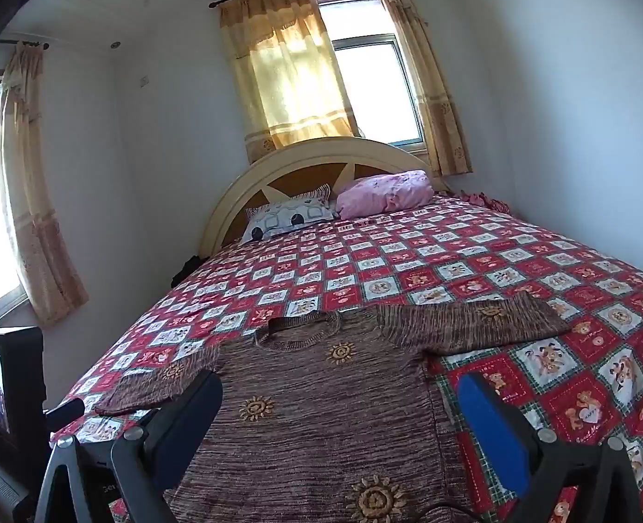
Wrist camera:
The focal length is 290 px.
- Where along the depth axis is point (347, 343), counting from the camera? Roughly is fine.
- 46 centimeters
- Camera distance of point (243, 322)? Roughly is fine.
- 66 centimeters
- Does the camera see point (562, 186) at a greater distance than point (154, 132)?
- nope
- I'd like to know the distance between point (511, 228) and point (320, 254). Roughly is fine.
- 71 centimeters
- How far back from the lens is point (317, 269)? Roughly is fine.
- 91 centimeters
